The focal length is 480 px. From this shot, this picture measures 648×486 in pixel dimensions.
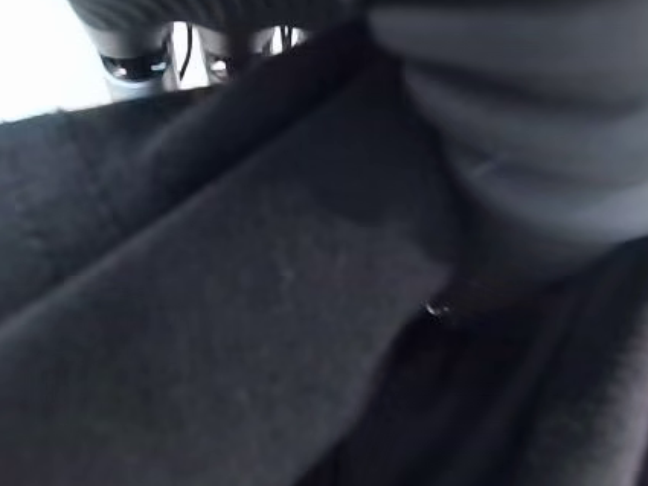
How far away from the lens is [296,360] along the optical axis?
0.205 ft

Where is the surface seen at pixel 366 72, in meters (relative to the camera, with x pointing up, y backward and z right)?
(0.027, -0.079, 0.007)

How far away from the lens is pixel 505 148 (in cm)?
6.5

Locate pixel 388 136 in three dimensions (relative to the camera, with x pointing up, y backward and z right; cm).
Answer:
(1.6, -7.5, 1.0)

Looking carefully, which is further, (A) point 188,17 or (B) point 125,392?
(A) point 188,17

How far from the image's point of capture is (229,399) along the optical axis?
0.06 m

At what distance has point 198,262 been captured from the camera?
0.06 m

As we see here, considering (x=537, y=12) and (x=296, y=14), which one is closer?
(x=537, y=12)

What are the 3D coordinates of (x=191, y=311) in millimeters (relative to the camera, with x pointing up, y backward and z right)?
(-9, -61, -17)

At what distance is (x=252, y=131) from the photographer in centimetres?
7.3

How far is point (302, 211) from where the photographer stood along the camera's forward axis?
0.07 metres

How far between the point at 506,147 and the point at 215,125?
41mm

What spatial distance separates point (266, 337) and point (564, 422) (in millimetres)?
43

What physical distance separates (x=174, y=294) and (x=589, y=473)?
0.193 ft

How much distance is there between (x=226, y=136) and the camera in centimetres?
7.2

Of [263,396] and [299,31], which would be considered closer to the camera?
[263,396]

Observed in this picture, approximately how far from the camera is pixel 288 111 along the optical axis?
75 mm

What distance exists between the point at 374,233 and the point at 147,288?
3.2 centimetres

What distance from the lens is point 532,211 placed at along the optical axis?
0.228ft

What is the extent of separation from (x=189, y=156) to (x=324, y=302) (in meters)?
0.03
